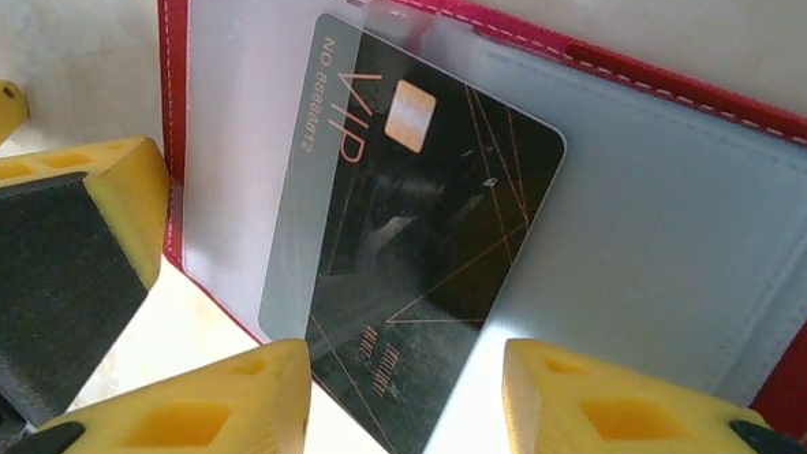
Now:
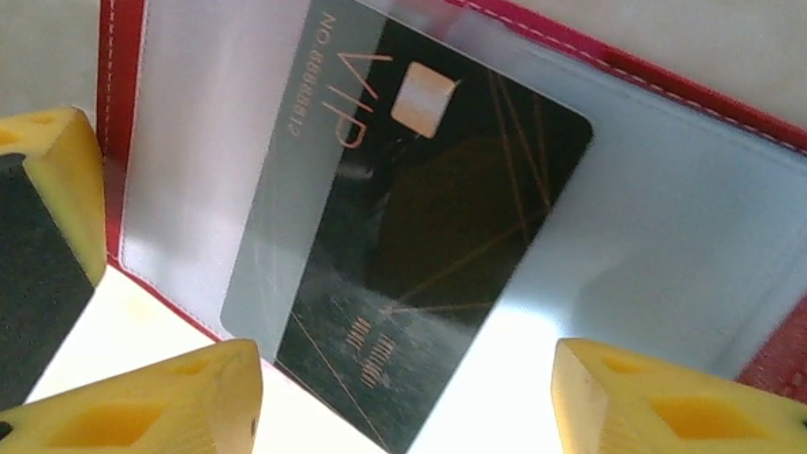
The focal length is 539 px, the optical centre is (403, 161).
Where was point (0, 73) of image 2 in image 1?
[101, 105]
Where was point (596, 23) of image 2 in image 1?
[558, 15]
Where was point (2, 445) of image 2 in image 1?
on the gripper
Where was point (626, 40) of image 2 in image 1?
[589, 28]
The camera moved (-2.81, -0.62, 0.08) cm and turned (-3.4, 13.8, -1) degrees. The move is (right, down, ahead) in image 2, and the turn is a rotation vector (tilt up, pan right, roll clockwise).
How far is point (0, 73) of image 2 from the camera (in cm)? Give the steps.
In image 1: (101, 105)
Lens distortion: small
Without the rotation = (101, 105) rotated by (3.4, -13.8, 1) degrees = (-103, 50)
Parallax in x = -103 - 0 = -103 px
Pixels from centre = -103 - 403 = -506 px
Depth = (focal length × move right - pixels from centre × move ahead) / parallax = (539 × (-2.81) - (-506) × 0.08) / (-103) = (-1514.59 - (-40.48)) / (-103) = -1474.11 / (-103) = 14.3 cm
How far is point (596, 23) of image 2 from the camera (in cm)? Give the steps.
In image 1: (558, 15)
Lens distortion: small
Without the rotation = (558, 15) rotated by (3.4, -13.8, 1) degrees = (428, -12)
Parallax in x = 428 - 596 = -168 px
Pixels from centre = 428 - 403 = 25 px
Depth = (focal length × move right - pixels from centre × move ahead) / parallax = (539 × (-2.81) - 25 × 0.08) / (-168) = (-1514.59 - 2) / (-168) = -1516.59 / (-168) = 9.0 cm
